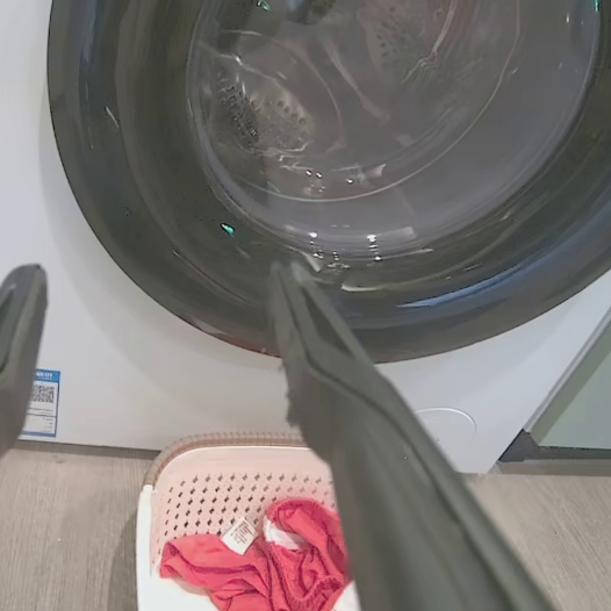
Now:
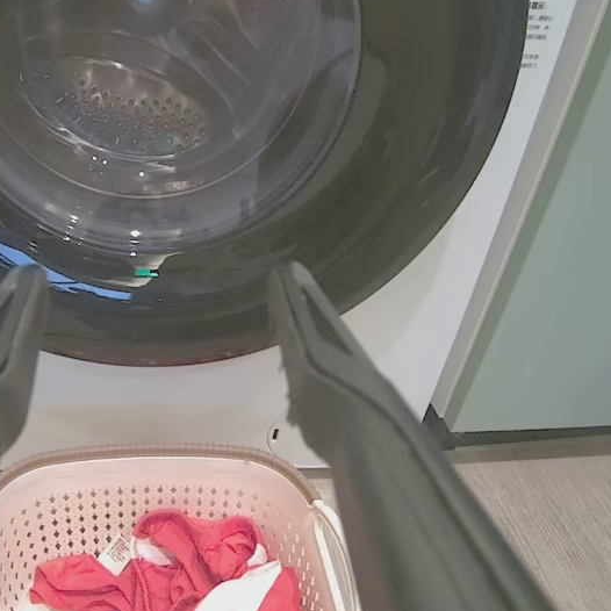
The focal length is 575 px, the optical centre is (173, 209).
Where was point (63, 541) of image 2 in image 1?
[192, 520]
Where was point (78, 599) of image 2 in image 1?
[212, 576]
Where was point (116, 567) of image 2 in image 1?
[239, 548]
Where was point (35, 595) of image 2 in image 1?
[167, 569]
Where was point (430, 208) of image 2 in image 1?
[610, 245]
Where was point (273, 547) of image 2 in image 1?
hidden
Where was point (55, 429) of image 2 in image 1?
[183, 412]
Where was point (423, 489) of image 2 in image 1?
on the gripper
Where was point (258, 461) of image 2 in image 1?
hidden
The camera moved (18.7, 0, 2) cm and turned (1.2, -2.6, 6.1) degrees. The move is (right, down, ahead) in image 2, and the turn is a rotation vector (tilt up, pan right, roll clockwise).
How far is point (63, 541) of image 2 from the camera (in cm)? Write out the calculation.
Same point in image 1: (192, 520)
Lens distortion: small
Corrected for the turn = (192, 520) rotated by (-1.2, 2.6, -6.1) degrees = (253, 532)
Parallax in x = 253 - 63 = 190 px
Pixels from centre = 253 - 173 = 80 px
Depth = (focal length × move right - pixels from centre × move ahead) / parallax = (575 × 18.7 - 80 × 2) / 190 = (10752.5 - 160) / 190 = 10592.5 / 190 = 55.8 cm
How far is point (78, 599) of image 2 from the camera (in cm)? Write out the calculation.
Same point in image 1: (212, 576)
Lens distortion: too large to triangulate
Depth by eye ≈ 51.9 cm
